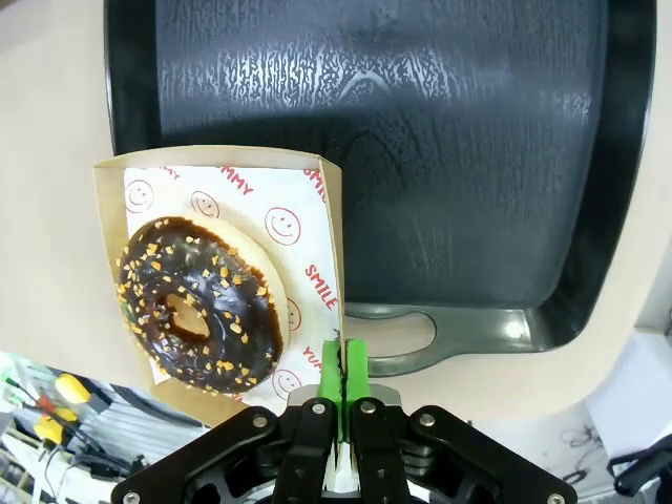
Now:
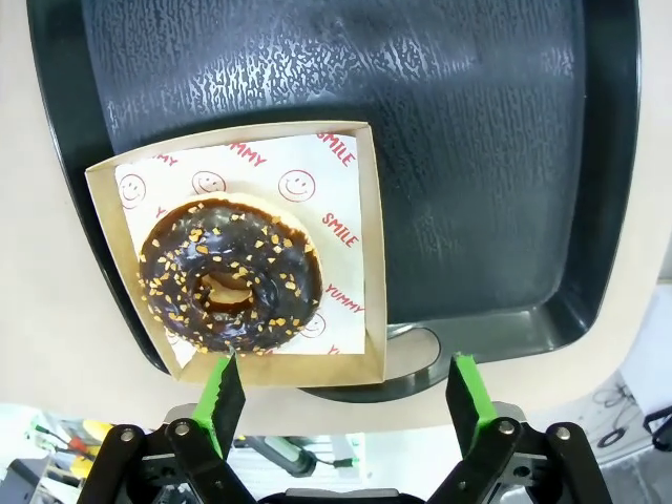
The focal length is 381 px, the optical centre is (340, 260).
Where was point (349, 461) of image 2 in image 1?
hidden
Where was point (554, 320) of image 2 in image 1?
[546, 324]
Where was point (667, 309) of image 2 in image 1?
[644, 356]
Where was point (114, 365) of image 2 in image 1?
[108, 315]
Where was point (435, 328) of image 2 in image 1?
[433, 314]
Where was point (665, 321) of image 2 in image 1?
[641, 368]
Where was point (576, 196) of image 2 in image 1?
[580, 208]
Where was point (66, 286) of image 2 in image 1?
[77, 225]
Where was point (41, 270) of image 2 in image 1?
[54, 205]
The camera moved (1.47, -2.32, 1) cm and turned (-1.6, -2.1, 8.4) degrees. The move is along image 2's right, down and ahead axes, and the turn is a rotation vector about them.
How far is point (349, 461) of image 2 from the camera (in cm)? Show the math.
Match in image 1: hidden, so can't triangulate
Depth by eye ≈ 52.7 cm
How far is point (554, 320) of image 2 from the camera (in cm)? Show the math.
Match in image 1: (546, 324)
Lens distortion: too large to triangulate
Depth by eye ≈ 21.6 cm
